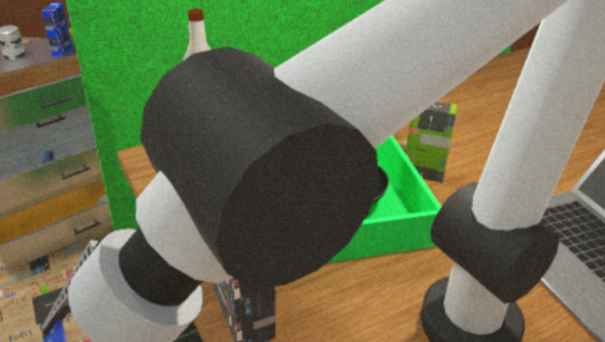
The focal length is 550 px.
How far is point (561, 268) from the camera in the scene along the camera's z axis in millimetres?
904

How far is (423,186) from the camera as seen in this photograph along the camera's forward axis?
3.185 ft

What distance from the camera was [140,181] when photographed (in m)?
1.088

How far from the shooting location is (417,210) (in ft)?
3.313

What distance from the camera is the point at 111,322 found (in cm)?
35.1

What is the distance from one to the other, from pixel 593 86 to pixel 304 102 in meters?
0.420

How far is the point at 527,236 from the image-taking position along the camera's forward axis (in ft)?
2.146

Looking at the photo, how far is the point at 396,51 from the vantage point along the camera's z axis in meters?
0.348

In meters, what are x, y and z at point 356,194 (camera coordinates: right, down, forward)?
(0.032, 0.013, 0.328)

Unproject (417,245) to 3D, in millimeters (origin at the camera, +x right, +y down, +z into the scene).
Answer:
(196, 126, 946)

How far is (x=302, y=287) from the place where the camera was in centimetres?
87.6

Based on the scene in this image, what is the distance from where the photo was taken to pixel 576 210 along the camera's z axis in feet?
3.363

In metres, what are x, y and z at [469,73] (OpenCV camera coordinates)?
(0.122, -0.072, 0.395)
